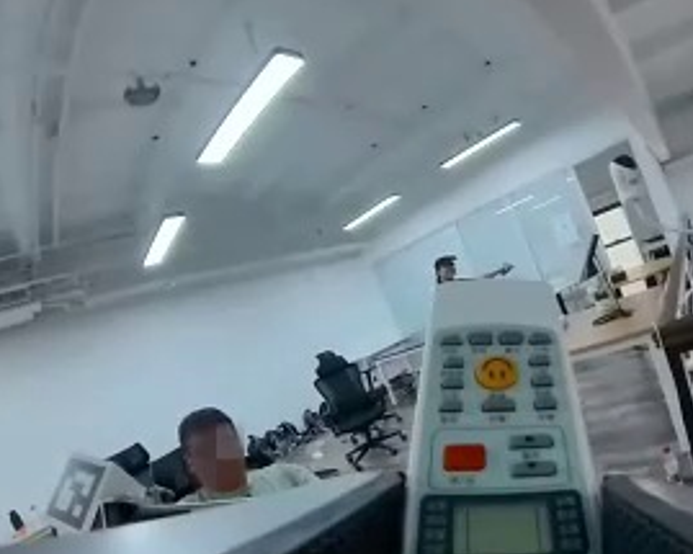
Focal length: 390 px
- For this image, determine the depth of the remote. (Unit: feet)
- about 0.3 ft
